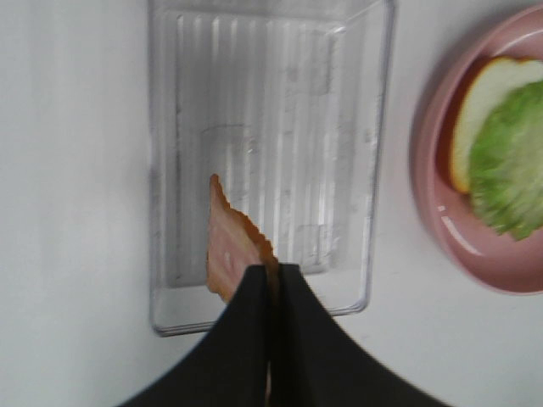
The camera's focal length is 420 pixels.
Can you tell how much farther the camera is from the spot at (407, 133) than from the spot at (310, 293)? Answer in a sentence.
The distance from the camera to the spot at (407, 133) exceeds that to the spot at (310, 293) by 0.209 meters.
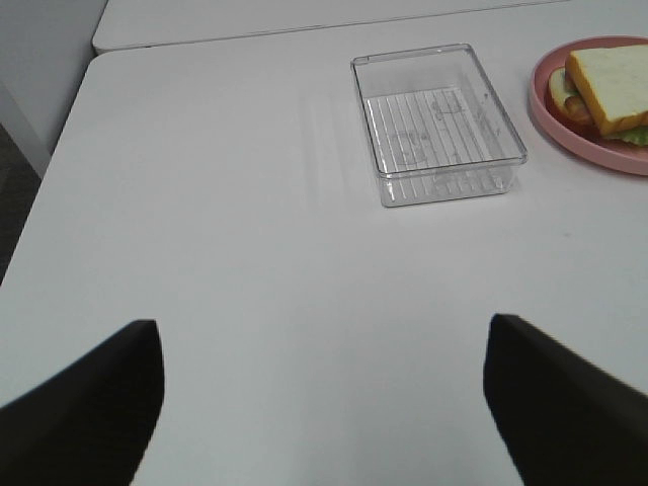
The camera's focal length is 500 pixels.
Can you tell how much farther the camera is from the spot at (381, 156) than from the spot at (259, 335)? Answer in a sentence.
The distance from the camera to the spot at (381, 156) exceeds that to the spot at (259, 335) by 0.124 meters.
